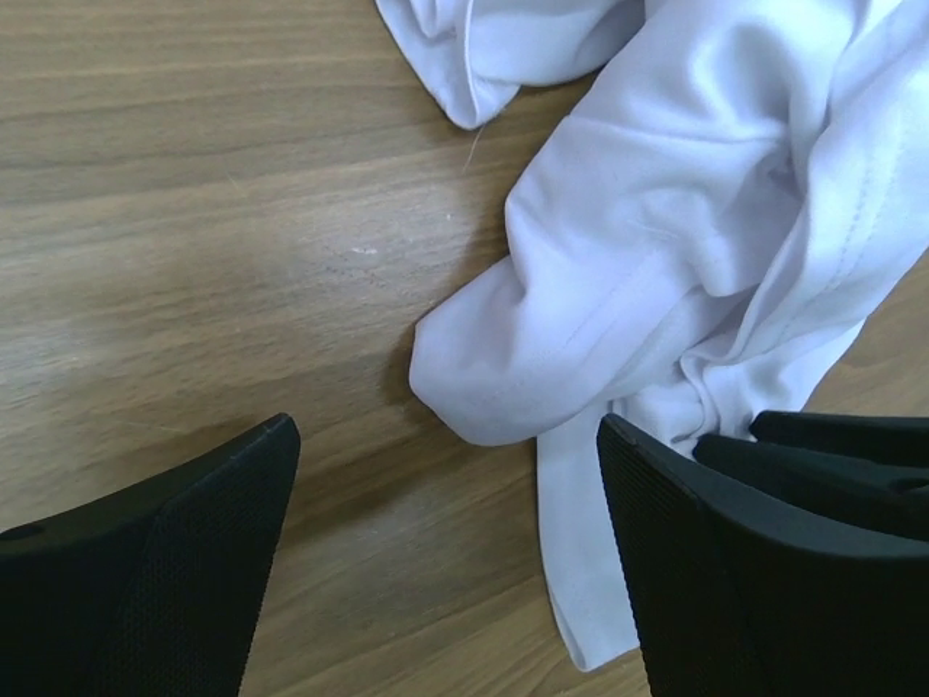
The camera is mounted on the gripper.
estimated depth of the white cloth at x=717, y=217:
6.0 inches
the white cloth at x=717, y=217 left/right of gripper:
right
